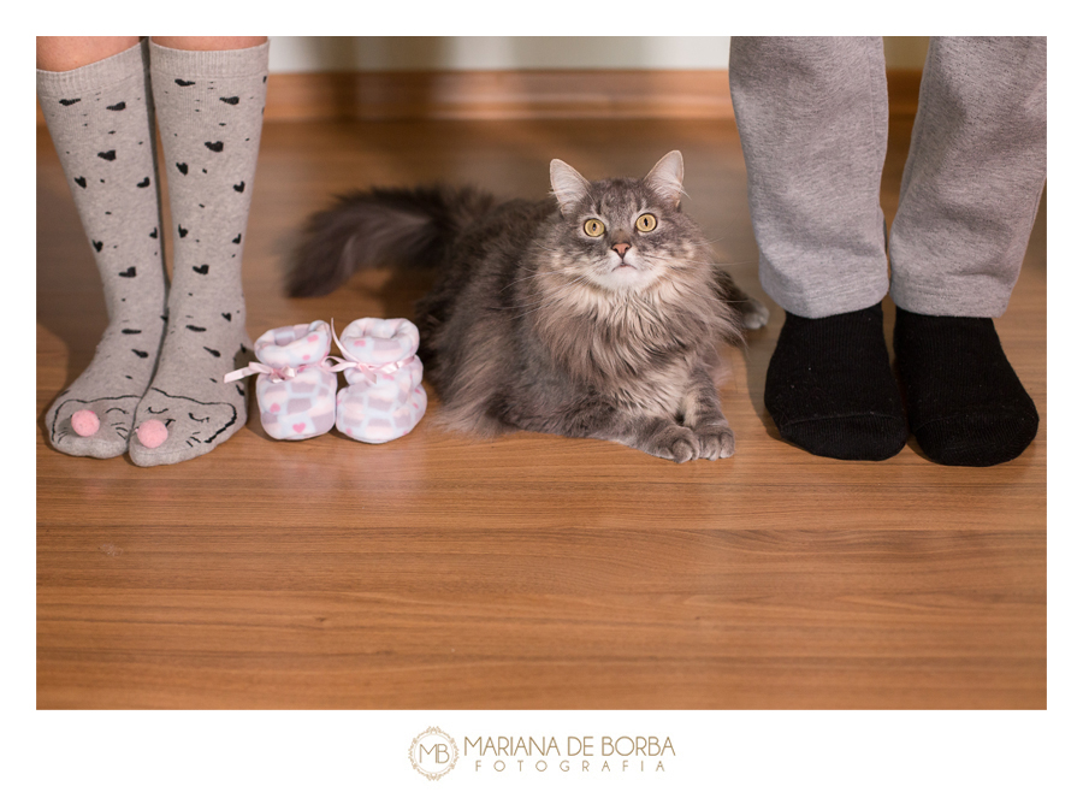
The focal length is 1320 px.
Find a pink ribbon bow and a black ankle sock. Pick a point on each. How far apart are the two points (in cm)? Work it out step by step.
Pink ribbon bow: pixel (274, 371), depth ~ 98.3 cm
Black ankle sock: pixel (836, 386), depth ~ 98.9 cm
Gap in the image plane ~ 42.0 cm
Depth gap = 98.9 - 98.3 = 0.6 cm
Total distance = sqrt(gap in the image plane**2 + depth gap**2) = sqrt(42.0**2 + 0.6**2) = 42.0 cm
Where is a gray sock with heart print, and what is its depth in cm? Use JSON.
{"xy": [201, 247], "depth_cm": 102.2}
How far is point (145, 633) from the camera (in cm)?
83.9
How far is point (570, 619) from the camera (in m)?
0.843
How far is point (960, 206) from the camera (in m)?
0.976
